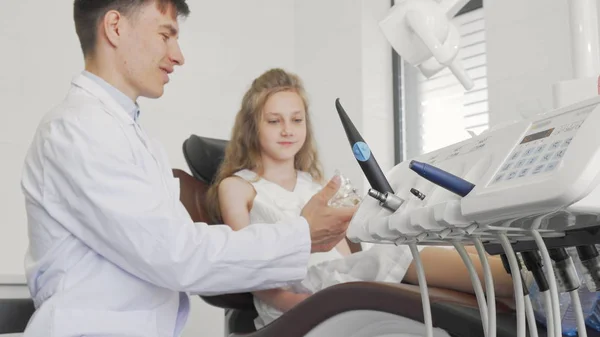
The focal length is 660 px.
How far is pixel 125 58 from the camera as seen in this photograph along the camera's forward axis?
56.5 inches

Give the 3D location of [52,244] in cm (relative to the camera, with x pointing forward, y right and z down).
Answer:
(124, -46, 14)

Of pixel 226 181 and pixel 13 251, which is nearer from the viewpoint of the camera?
pixel 226 181

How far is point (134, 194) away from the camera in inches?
47.4

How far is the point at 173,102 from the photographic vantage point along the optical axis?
3.25 m

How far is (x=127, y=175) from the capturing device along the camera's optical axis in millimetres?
1218

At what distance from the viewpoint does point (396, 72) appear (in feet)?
11.9

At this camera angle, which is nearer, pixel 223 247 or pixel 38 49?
pixel 223 247

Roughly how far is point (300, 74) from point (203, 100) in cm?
66

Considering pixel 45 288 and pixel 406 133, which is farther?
pixel 406 133

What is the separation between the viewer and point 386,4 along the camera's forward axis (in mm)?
3639

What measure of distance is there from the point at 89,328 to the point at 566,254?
82cm

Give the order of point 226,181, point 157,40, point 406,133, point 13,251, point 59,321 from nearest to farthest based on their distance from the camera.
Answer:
point 59,321, point 157,40, point 226,181, point 13,251, point 406,133

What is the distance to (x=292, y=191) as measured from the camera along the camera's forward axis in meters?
2.12

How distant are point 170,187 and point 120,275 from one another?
0.23 m

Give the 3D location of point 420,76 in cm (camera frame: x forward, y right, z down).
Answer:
(360, 65, -50)

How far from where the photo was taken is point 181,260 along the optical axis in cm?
118

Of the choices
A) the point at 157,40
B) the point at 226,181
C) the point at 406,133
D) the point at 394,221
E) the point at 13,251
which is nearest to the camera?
the point at 394,221

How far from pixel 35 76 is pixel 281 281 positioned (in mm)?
2034

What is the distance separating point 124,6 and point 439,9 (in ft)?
2.42

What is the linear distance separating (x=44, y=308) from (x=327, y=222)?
1.72 ft

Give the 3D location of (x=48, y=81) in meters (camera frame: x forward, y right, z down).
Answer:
(2.90, -1.10, -0.38)

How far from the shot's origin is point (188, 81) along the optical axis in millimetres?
3334
